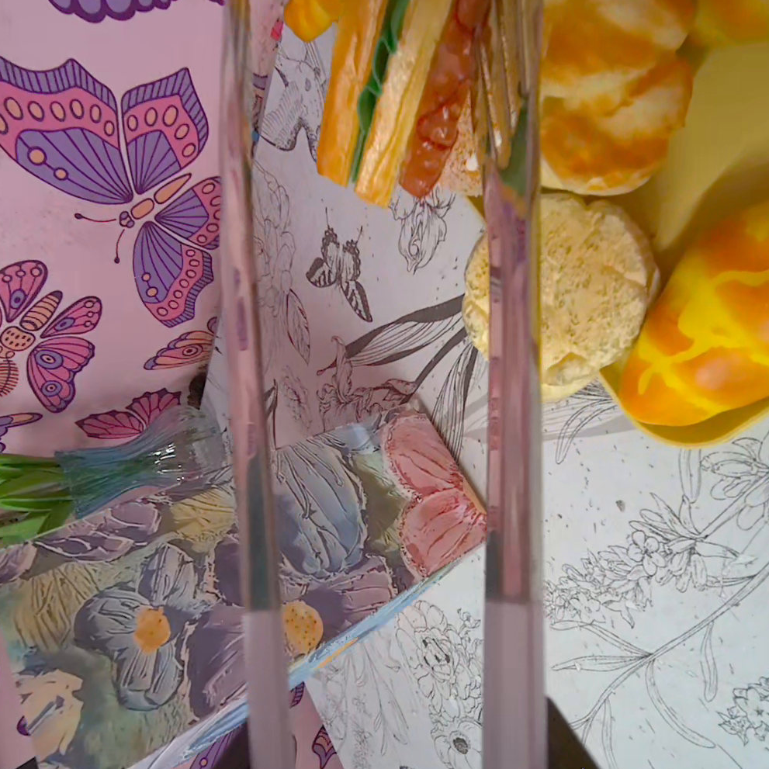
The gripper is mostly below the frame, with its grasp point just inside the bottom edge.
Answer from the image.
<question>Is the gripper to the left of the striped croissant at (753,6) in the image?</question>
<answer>yes</answer>
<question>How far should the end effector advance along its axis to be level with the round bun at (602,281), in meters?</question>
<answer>0.157 m ahead.</answer>
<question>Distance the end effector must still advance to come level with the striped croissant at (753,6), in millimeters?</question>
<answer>Something like 145 mm.</answer>
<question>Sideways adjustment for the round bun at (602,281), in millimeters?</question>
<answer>Roughly 79 mm to the right for the round bun at (602,281).</answer>
